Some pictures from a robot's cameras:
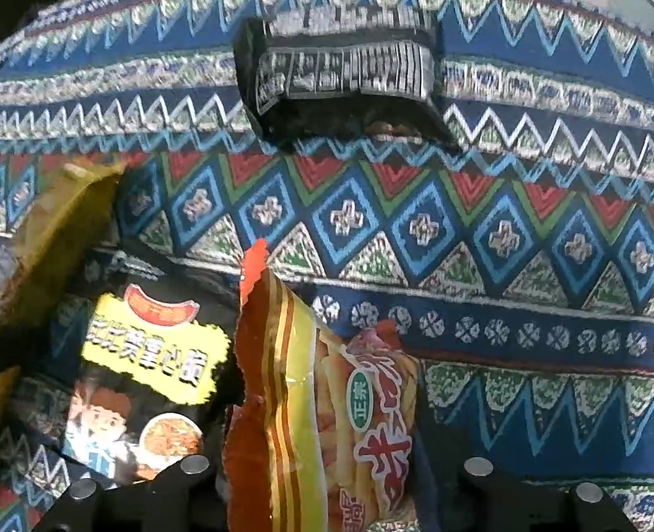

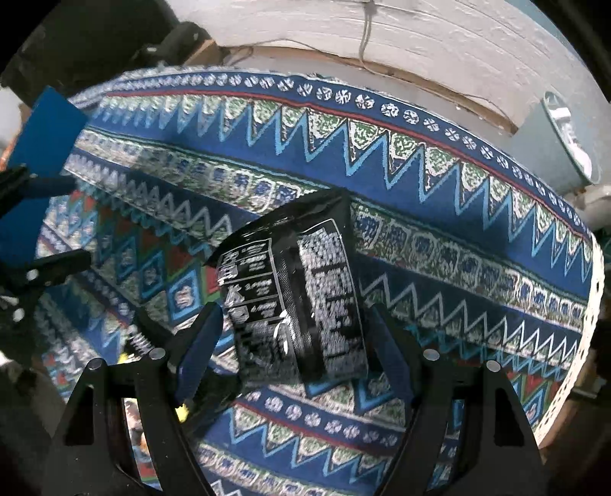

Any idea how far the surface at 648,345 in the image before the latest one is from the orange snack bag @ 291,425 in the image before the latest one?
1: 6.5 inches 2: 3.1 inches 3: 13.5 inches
1
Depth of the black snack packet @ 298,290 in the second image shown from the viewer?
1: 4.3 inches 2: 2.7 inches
1
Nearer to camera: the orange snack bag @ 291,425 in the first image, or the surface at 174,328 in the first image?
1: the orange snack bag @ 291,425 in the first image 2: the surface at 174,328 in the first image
1
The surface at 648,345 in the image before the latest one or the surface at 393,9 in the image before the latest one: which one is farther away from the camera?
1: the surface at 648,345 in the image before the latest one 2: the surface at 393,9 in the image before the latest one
2
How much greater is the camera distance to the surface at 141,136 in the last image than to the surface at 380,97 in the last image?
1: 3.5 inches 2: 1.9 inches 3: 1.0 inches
2
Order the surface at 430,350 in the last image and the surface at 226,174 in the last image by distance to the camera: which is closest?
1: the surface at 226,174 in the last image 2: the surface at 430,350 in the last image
2
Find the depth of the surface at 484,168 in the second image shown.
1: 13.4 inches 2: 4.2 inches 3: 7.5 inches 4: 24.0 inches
2
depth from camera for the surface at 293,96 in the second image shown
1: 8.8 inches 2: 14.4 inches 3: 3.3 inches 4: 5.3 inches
4
